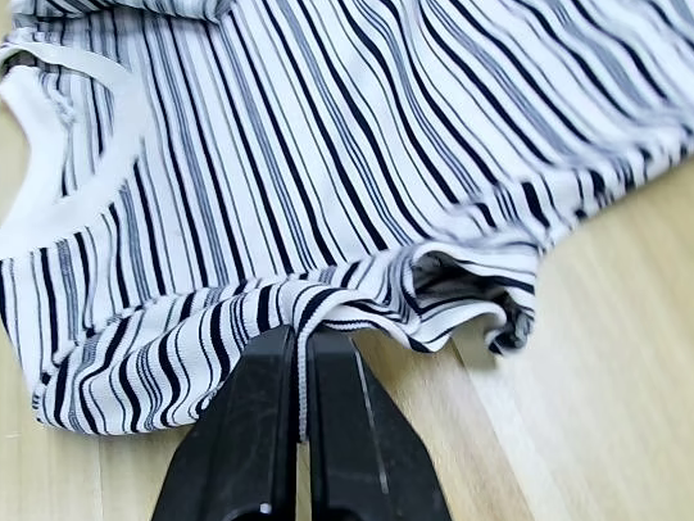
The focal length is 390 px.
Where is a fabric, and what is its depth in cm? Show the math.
Pixel: (355, 153)
Opposite edges: (14, 206), (604, 206)
Size in pixels = 604 − 14 = 590 px
Actual size ≈ 25.7 cm
Depth = focal length × actual size ÷ size in pixels = 390 × 25.7 ÷ 590 = 17.0 cm
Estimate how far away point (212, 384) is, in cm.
13.0
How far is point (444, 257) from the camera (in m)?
0.12
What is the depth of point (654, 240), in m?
0.13
